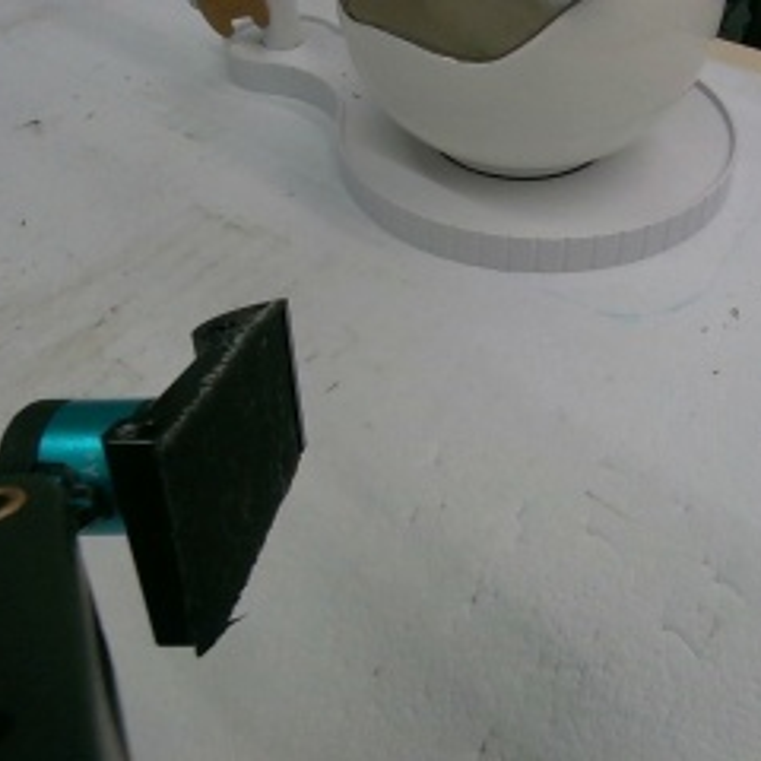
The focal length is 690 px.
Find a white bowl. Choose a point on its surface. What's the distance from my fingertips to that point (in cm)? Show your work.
Where the fingertips would meet: at (538, 420), depth ≈ 11.2 cm
White bowl: at (527, 109), depth ≈ 21.7 cm
Forward = object depth − fingertip depth = 21.7 − 11.2 = 10.5 cm
Right of the fingertips ≈ 0.5 cm
Down from the fingertips ≈ -9.2 cm
Distance = √(forward² + right² + down²) = √(10.5² + 0.5² + (-9.2)²) = 14.0 cm
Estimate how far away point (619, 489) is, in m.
0.187
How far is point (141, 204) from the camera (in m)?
0.272
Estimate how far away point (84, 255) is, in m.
0.251
